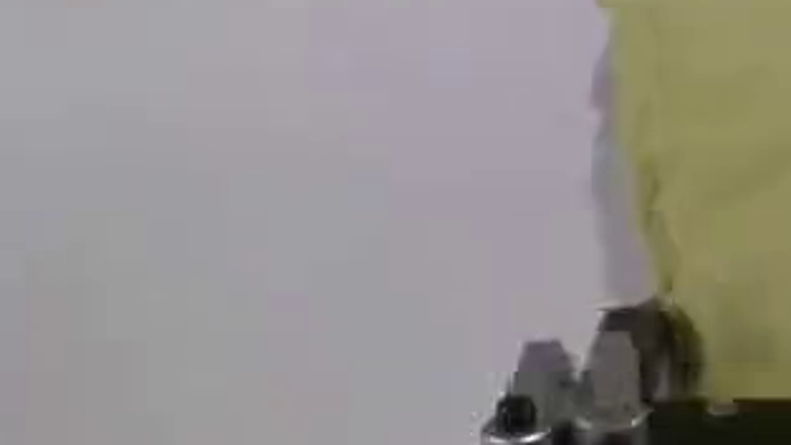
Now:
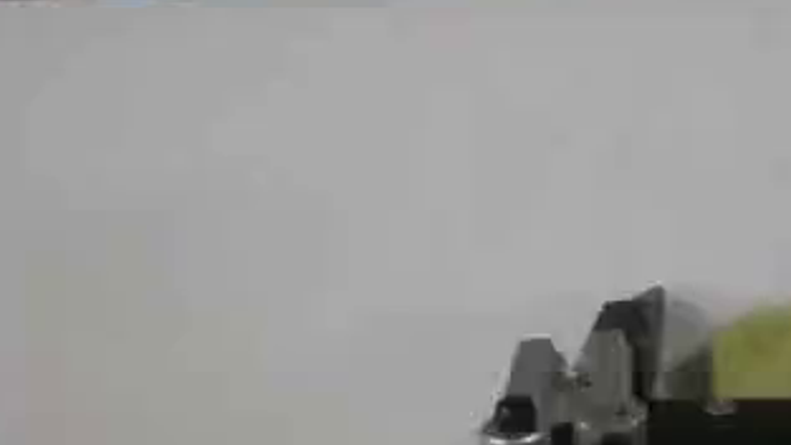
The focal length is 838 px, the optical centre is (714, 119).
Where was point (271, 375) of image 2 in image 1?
[273, 92]
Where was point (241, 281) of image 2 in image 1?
[244, 60]
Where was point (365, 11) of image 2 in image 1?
out of view
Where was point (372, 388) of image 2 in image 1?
[335, 90]
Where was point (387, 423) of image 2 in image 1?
[346, 101]
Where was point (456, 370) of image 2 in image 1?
[384, 78]
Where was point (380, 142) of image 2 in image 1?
out of view
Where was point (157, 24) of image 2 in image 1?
out of view
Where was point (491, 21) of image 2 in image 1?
out of view
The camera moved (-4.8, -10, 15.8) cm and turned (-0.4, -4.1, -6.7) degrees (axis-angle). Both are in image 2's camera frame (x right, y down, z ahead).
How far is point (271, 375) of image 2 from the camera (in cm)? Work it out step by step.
Match in image 1: (273, 92)
Lens distortion: small
Corrected for the turn = (273, 92) rotated by (0.4, 4.1, 6.7) degrees = (353, 41)
Disparity in y = 41 - 375 = -334 px
Pixels from centre = 41 - 119 = -78 px
Depth = (focal length * move down - pixels from centre * move ahead) / disparity = (838 * (-10) - (-78) * 15.8) / (-334) = (-8380 - (-1232.4)) / (-334) = -7147.6 / (-334) = 21.4 cm
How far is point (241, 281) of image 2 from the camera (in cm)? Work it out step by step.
Match in image 1: (244, 60)
Lens distortion: small
Corrected for the turn = (244, 60) rotated by (0.4, 4.1, 6.7) degrees = (329, 7)
Disparity in y = 7 - 281 = -274 px
Pixels from centre = 7 - 119 = -112 px
Depth = (focal length * move down - pixels from centre * move ahead) / disparity = (838 * (-10) - (-112) * 15.8) / (-274) = (-8380 - (-1769.6)) / (-274) = -6610.4 / (-274) = 24.1 cm
